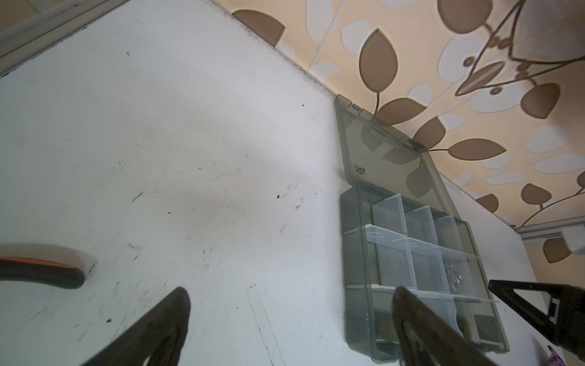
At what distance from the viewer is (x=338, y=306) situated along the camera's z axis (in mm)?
259

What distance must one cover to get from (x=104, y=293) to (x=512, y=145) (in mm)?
755

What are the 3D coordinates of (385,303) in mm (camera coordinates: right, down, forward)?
(133, 159, 288)

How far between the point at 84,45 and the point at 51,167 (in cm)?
14.6

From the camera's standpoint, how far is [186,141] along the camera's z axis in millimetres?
246

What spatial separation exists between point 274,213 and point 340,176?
0.14 m

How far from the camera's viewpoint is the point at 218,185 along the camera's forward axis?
244 mm

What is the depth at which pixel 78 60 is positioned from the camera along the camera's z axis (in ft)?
0.73

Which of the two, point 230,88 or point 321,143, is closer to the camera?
point 230,88

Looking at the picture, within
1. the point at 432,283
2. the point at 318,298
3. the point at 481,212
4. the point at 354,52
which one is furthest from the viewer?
the point at 481,212

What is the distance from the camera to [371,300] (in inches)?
8.99

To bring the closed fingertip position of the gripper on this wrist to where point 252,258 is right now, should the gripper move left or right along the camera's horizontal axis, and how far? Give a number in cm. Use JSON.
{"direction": "left", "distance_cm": 4.4}

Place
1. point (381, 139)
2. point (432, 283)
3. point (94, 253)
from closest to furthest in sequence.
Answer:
1. point (94, 253)
2. point (432, 283)
3. point (381, 139)

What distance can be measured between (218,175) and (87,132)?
0.425 feet

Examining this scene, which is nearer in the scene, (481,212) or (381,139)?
(381,139)

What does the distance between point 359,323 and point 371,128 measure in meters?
0.35

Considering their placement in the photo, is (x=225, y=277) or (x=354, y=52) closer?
(x=225, y=277)

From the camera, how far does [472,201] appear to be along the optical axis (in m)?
0.59

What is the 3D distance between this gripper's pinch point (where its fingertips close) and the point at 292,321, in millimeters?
162

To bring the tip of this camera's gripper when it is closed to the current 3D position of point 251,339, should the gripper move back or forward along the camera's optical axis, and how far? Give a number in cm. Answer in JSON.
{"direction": "forward", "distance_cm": 10.8}

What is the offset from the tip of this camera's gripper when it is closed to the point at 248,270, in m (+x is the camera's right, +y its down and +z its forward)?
(-0.048, 0.040, 0.130)

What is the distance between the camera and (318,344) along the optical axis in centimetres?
23.1

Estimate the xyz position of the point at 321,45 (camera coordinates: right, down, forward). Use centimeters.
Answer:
(5.9, -25.4, 40.4)

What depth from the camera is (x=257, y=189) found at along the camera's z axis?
10.47 inches

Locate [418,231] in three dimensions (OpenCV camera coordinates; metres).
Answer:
(0.212, 0.076, 0.341)

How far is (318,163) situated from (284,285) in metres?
0.18

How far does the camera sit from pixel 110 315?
0.538ft
